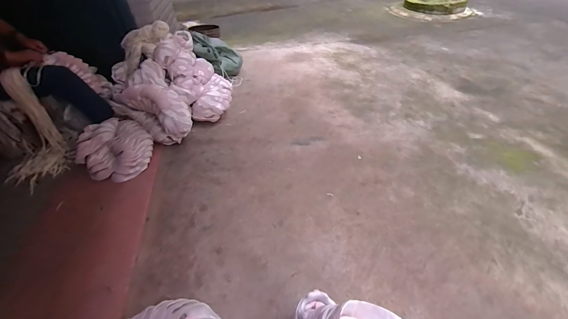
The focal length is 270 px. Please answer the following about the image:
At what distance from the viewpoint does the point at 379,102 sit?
197.8cm

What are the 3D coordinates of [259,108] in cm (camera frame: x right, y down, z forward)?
(-17.4, -37.3, 194.1)

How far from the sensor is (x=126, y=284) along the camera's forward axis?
98.0 cm

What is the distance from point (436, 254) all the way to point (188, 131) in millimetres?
1370

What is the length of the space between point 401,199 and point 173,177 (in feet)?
3.777

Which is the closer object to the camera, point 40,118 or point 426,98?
point 40,118

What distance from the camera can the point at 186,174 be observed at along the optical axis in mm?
1436

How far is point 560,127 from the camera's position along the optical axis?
1.794 m

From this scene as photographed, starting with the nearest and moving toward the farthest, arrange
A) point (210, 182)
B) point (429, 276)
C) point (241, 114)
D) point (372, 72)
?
point (429, 276) → point (210, 182) → point (241, 114) → point (372, 72)

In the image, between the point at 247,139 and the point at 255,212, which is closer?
the point at 255,212

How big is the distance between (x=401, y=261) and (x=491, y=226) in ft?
1.590

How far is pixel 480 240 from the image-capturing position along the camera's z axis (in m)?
1.094

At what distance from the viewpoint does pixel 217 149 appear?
5.127 feet

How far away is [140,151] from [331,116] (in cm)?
120.0

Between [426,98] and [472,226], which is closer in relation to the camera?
[472,226]

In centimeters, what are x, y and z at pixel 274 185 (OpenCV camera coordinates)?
(-5.0, 13.0, 135.1)

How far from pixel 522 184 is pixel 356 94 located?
3.804 feet

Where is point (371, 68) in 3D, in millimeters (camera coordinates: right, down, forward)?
(834, -859, 2535)

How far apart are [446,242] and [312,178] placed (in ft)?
2.070

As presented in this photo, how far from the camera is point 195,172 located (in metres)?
1.442

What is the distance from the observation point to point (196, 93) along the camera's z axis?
67.65 inches

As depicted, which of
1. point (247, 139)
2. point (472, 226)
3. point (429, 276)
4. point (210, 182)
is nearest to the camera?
point (429, 276)

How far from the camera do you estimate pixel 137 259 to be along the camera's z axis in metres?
1.059
